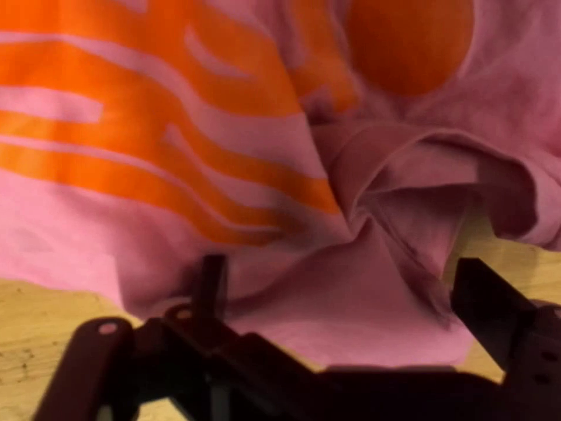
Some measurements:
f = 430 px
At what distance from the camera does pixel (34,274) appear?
~15.6cm

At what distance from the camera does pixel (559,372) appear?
~8.9cm

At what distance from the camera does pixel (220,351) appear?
~9.2cm

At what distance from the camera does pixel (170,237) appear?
~14.6cm

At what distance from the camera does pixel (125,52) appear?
~12.3cm

